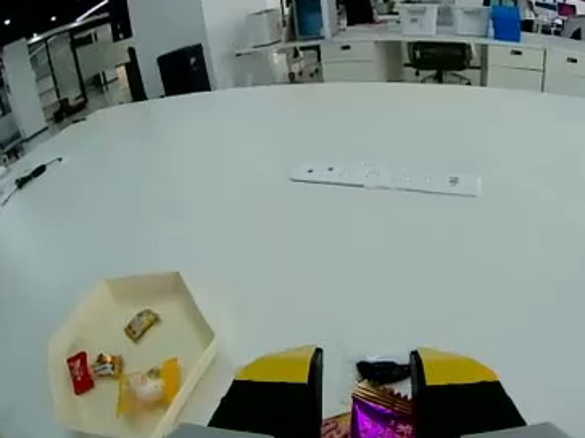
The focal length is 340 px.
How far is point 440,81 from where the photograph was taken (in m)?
2.989

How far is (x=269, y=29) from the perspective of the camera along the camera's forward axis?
8.027 ft

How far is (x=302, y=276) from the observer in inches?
14.63

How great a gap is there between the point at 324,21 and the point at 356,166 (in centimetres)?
201.7

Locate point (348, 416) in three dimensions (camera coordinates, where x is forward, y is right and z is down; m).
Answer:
(0.221, 0.034, 0.147)

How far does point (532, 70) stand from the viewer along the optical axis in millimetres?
1621

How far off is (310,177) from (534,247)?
350 millimetres

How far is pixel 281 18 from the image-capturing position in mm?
2487

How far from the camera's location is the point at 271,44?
8.224 feet

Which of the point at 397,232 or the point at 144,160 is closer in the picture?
the point at 397,232

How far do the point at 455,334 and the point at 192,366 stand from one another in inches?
9.50

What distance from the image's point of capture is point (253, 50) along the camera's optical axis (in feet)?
8.266

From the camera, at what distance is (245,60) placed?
308.0 cm

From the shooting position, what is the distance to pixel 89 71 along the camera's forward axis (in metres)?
5.817

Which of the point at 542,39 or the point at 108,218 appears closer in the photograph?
the point at 108,218

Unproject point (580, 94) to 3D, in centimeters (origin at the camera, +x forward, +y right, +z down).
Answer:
(151.6, 183.8, -82.0)

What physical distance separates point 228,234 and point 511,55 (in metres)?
2.152

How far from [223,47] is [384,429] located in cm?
319.1

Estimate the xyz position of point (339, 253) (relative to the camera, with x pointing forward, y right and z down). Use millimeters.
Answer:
(389, 53, 40)

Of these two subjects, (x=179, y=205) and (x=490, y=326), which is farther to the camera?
(x=179, y=205)

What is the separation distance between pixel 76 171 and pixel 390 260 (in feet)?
3.041

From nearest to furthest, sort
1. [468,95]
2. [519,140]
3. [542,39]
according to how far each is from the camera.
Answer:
[519,140]
[468,95]
[542,39]

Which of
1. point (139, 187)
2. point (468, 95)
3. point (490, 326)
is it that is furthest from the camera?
point (468, 95)
